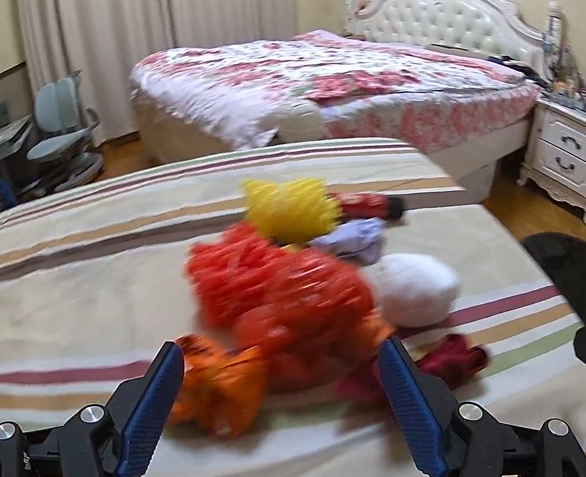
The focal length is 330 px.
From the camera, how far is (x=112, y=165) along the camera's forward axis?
7.029ft

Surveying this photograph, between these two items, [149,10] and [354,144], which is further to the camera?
[149,10]

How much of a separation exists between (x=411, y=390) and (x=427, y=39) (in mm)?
2631

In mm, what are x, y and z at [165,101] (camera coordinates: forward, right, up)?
(1076, -459, 508)

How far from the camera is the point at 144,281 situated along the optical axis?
23.2 centimetres

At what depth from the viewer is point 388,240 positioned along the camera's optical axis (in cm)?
25.6

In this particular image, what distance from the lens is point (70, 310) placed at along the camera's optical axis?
209mm

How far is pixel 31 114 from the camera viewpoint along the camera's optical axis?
183.1 cm

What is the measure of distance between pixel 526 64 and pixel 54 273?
2230 mm

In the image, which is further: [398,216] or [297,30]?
[297,30]

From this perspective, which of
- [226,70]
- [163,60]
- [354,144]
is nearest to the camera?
[354,144]

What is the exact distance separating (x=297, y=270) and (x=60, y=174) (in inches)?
99.82

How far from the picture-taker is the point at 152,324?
0.648 ft

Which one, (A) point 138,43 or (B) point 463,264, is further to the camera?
(A) point 138,43

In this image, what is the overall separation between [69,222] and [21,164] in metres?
2.513

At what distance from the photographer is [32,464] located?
0.047 metres

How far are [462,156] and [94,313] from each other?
1227 millimetres

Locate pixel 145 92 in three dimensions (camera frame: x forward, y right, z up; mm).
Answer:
(1343, -683, 697)

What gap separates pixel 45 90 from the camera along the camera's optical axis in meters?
1.669

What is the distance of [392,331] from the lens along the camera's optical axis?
0.181 m

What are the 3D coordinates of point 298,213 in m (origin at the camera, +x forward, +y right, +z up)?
(0.229, 0.004, 0.018)

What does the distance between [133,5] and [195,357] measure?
2862 millimetres

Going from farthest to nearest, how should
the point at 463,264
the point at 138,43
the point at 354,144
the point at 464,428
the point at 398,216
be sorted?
the point at 138,43, the point at 354,144, the point at 398,216, the point at 463,264, the point at 464,428
